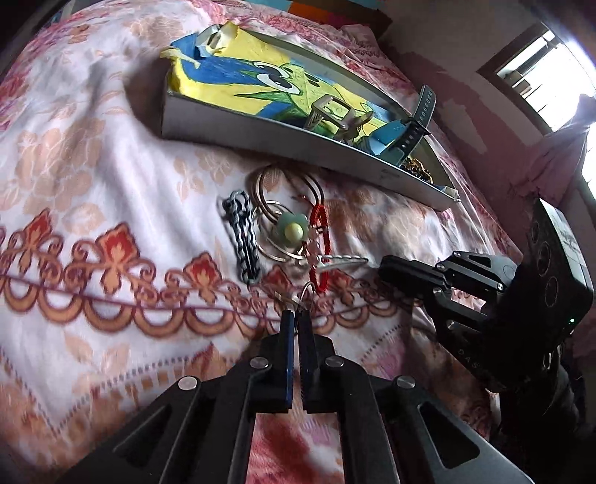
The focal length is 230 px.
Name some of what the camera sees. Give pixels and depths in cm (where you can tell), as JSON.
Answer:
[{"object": "bed", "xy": [93, 156]}, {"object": "tray", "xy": [260, 138], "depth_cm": 13.2}]

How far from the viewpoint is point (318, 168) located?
0.19 m

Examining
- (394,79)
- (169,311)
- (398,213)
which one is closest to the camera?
(169,311)

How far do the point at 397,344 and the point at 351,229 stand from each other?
0.10 m

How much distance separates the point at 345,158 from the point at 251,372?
0.15 metres

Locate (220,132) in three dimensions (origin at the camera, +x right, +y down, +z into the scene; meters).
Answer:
(-0.046, -0.079, 0.121)

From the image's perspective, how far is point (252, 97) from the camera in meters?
0.17

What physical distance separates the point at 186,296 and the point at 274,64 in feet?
1.03

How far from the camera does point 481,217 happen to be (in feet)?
1.46

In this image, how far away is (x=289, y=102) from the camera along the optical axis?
0.20 metres

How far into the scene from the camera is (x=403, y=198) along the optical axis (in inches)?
8.51

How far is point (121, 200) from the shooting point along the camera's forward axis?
8.2 centimetres

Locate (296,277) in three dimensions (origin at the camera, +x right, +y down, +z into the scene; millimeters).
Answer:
(1, 12, 152)

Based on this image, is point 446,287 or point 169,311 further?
point 446,287

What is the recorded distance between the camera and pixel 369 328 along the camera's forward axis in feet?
0.46

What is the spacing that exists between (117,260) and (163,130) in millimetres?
86

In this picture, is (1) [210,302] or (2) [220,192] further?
(2) [220,192]

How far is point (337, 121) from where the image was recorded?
0.16 m
